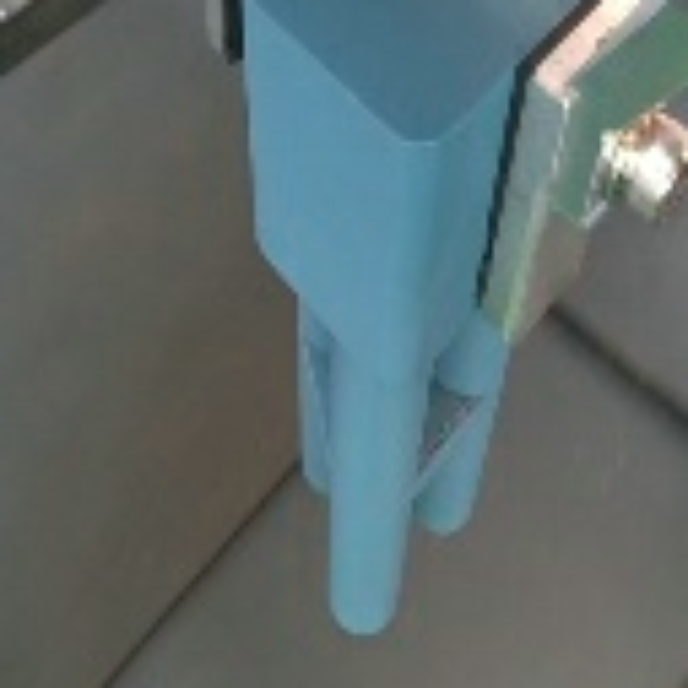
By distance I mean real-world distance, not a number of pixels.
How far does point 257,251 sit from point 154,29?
3.97 inches

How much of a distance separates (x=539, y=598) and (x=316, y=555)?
0.383 ft

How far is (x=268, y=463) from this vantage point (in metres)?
0.462

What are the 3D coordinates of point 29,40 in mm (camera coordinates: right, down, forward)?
(-152, -110, 403)

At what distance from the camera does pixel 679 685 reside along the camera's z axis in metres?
0.423

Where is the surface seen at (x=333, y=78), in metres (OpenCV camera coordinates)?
(-0.002, -0.030, 0.126)

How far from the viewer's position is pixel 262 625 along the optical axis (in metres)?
0.436

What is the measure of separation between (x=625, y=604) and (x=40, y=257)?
32.0 centimetres

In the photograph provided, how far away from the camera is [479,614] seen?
17.34 inches

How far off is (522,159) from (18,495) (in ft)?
1.053

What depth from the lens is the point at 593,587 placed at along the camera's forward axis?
447 millimetres

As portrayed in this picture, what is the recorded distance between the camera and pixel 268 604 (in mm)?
442

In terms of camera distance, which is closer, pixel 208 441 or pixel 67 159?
pixel 67 159

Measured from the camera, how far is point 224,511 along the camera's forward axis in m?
0.447

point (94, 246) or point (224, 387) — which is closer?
point (94, 246)

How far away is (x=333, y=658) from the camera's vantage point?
42.9 cm

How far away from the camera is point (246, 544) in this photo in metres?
0.456

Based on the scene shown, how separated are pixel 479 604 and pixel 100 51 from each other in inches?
11.13

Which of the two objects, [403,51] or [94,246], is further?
[94,246]

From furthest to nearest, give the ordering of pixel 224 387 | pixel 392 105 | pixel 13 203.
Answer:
pixel 224 387 → pixel 13 203 → pixel 392 105

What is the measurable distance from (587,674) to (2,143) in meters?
0.340

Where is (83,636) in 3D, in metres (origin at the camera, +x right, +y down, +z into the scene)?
(-0.125, 0.106, 0.408)

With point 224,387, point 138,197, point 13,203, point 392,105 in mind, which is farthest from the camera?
point 224,387
